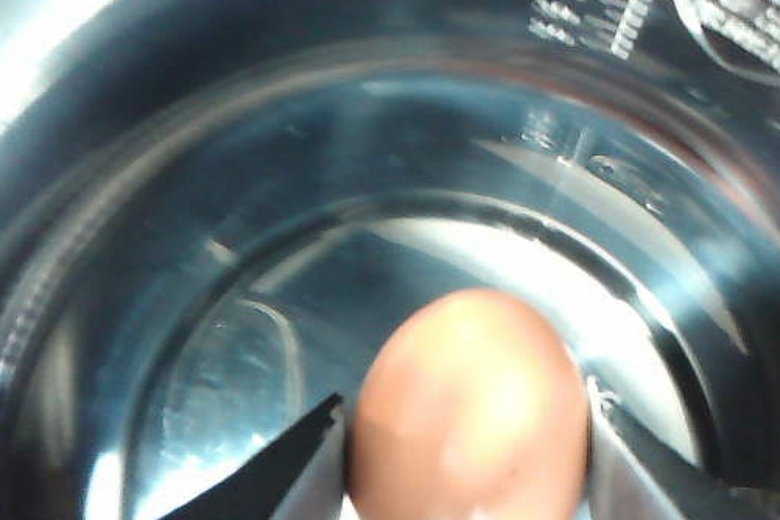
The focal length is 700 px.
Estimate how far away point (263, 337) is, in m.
0.187
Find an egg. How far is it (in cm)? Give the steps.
Position in the image: (469, 430)
Edge pixels: (351, 449), (587, 449)
Apparent span = 587 - 351 = 236 px
Actual span: about 4.1 cm
Distance from the camera = focal length * actual span / apparent span = 700 * 4.1 / 236 = 12.2 cm
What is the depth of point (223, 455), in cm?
18.2
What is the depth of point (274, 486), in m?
0.096
